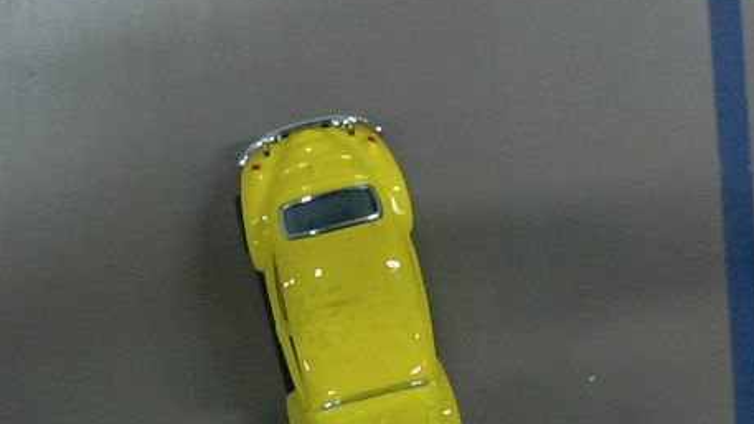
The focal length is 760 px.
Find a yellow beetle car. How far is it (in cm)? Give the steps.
Position in the image: (325, 205)
Opposite edges: (273, 324), (422, 290)
Size in pixels = √((422 - 273)² + (324 - 290)²) = 153 px
True size ≈ 4.0 cm
Distance from the camera = focal length · true size / size in pixels = 760 · 4.0 / 153 = 19.9 cm
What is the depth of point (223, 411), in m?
0.232
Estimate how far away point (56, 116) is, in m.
0.221
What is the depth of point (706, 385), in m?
0.234
